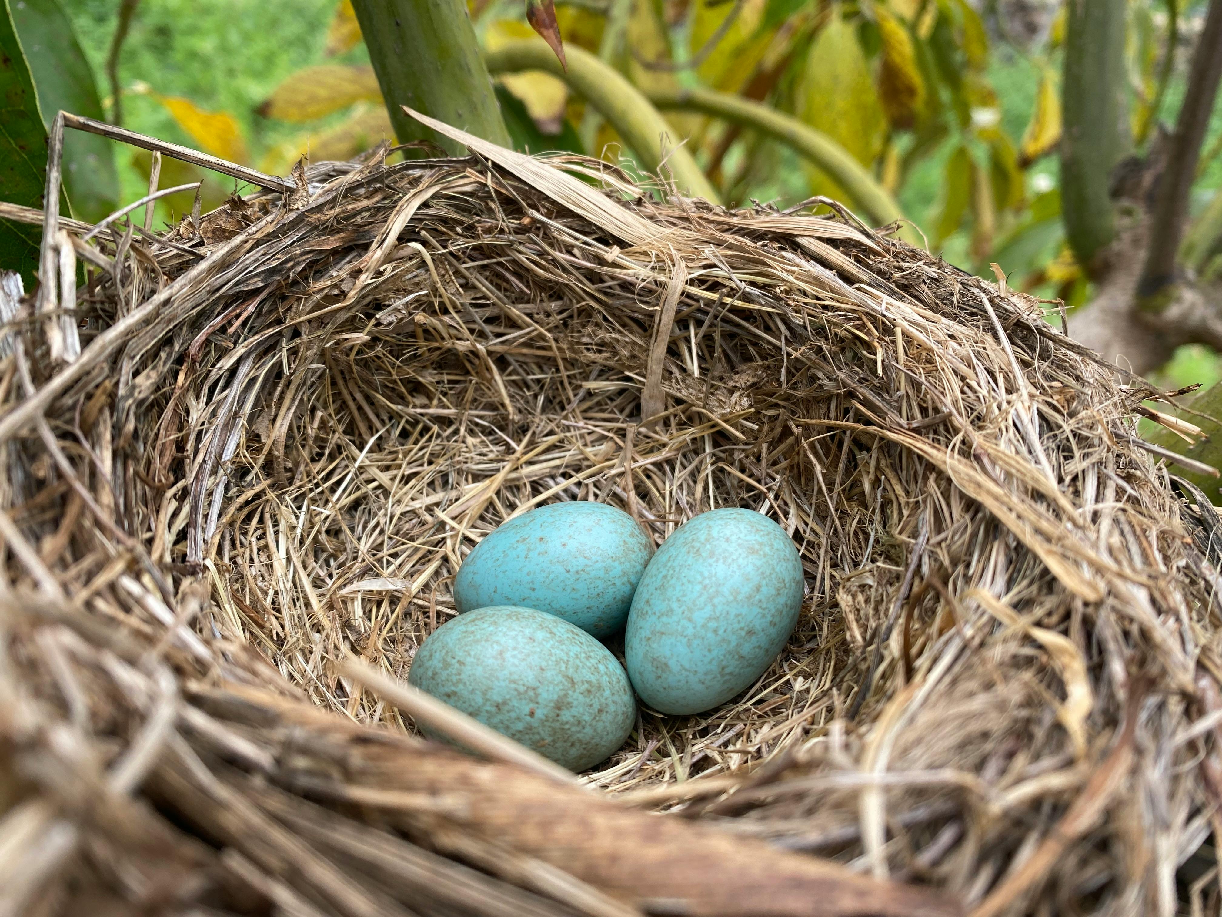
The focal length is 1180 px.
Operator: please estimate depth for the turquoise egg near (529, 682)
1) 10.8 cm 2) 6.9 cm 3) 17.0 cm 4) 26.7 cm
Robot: 3
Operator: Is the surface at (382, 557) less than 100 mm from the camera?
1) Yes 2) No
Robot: 2
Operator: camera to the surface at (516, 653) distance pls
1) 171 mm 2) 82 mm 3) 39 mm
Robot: 1
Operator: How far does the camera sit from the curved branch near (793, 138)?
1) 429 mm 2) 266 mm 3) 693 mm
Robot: 2
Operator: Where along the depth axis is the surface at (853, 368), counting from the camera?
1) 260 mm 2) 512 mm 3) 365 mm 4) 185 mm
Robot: 4
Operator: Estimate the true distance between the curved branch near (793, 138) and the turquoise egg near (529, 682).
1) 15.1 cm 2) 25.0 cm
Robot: 1
